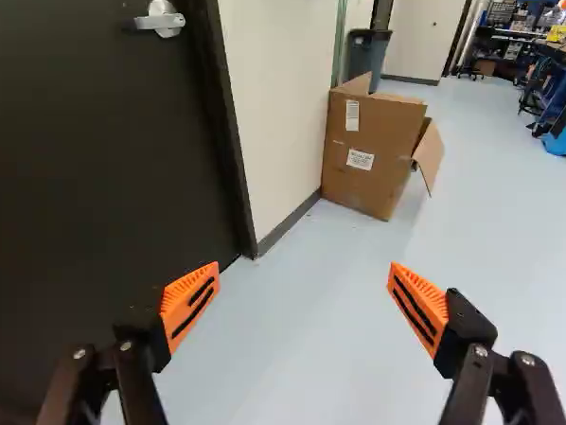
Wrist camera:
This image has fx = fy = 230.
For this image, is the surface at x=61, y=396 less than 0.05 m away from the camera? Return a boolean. false
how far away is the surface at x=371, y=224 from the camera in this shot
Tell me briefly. In this image, the depth of the surface at x=371, y=224 is roughly 1.3 m.
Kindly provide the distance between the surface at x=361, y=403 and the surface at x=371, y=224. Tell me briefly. Between the surface at x=361, y=403 and the surface at x=371, y=224, the distance is 0.9 m.
